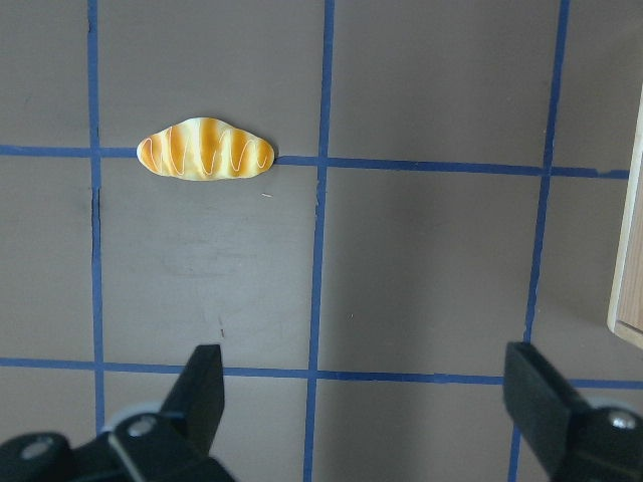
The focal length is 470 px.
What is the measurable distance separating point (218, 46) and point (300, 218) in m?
0.18

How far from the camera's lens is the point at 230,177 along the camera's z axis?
431 millimetres

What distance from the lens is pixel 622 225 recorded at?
1.507ft

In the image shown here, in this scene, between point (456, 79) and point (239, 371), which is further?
point (239, 371)

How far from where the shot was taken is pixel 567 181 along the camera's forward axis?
455 mm

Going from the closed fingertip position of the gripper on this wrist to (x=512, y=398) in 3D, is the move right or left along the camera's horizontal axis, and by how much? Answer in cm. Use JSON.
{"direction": "right", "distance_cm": 4.2}

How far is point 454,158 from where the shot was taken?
0.45m

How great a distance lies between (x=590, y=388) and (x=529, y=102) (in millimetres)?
298

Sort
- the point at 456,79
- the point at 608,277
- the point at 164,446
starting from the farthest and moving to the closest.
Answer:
the point at 608,277
the point at 456,79
the point at 164,446

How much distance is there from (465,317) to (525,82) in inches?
9.19

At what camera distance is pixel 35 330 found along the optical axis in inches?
18.60

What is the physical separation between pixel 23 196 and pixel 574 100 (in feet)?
1.75

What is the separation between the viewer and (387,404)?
0.49 metres

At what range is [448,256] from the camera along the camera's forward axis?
46.4cm

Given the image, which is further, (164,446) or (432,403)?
(432,403)

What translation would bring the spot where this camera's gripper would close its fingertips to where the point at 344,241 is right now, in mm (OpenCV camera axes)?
(3, -37, 302)

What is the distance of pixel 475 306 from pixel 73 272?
0.40 metres

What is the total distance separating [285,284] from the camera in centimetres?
46.7

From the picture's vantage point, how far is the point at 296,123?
17.50 inches

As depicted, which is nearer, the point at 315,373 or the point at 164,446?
the point at 164,446

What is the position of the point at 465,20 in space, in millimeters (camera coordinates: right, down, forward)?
(125, -202, 433)

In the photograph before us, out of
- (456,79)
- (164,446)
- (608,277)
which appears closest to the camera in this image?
(164,446)

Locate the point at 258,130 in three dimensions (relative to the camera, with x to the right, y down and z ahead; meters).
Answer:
(-0.067, -0.104, 0.445)

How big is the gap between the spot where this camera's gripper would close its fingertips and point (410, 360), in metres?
0.34

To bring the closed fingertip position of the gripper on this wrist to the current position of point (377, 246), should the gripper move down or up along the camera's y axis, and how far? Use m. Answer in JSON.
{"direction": "up", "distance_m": 0.032}

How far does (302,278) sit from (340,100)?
0.17 metres

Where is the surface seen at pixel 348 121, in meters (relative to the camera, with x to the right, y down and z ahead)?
(0.017, -0.112, 0.445)
